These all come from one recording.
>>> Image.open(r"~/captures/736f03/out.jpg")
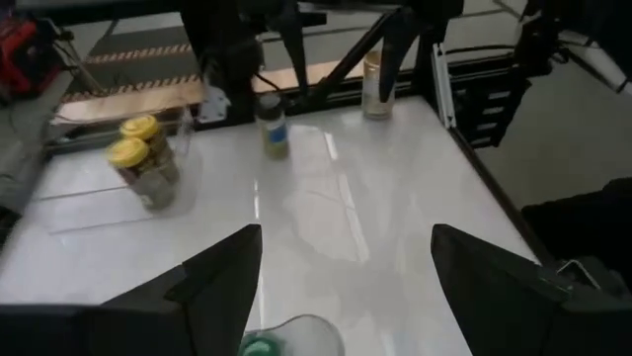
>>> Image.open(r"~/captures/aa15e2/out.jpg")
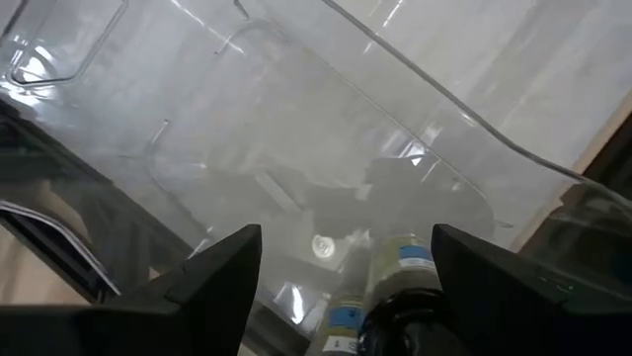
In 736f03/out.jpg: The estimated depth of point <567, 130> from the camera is 1727 mm.
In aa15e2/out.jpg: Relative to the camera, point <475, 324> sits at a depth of 83 mm.
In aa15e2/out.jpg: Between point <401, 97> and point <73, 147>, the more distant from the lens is point <73, 147>.
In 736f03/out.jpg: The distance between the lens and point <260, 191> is 507 mm.
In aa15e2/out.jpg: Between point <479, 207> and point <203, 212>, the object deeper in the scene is point <203, 212>.
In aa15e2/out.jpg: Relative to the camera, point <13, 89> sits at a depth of 275 mm.
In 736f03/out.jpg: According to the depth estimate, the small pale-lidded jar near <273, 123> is 496 mm from the camera.
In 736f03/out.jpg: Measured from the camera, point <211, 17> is 489 mm away.
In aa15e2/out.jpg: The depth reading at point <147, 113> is 250 mm.
